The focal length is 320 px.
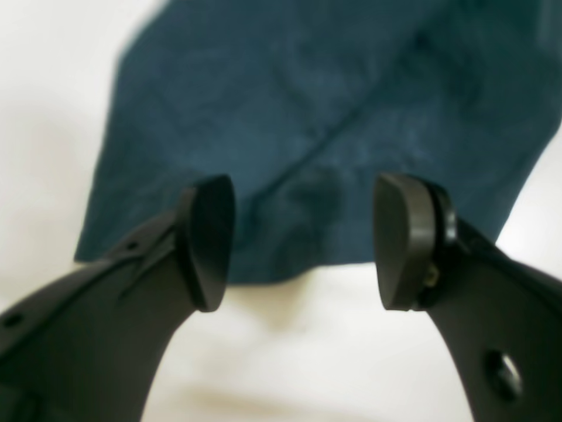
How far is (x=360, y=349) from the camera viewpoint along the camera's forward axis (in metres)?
0.15

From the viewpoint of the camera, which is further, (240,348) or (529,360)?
(240,348)

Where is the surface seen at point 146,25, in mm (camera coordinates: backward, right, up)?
(-167, -67, 93)

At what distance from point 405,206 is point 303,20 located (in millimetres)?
115

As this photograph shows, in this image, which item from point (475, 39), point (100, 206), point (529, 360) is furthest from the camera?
point (100, 206)

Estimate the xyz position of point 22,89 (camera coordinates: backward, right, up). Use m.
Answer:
(-0.186, -0.140, 0.066)

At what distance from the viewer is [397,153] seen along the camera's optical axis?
142mm

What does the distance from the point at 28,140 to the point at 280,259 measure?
0.15 metres

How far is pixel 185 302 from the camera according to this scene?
0.10 metres

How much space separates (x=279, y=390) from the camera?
6.45 inches

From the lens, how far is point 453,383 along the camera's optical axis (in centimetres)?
14.4

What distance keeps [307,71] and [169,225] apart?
0.10 m

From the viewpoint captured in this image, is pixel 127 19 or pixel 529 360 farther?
pixel 127 19

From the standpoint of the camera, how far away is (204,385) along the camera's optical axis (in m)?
0.17

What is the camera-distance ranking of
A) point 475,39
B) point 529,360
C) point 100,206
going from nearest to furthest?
point 529,360, point 475,39, point 100,206

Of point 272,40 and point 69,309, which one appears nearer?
point 69,309

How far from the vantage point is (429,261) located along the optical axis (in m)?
0.07

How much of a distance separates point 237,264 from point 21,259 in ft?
0.43

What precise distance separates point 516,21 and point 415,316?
0.449 feet

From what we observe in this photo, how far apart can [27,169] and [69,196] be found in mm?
30

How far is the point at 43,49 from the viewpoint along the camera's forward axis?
0.18m

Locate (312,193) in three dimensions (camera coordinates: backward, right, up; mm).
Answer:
(-148, 15, 8)

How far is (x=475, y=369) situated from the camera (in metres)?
0.07
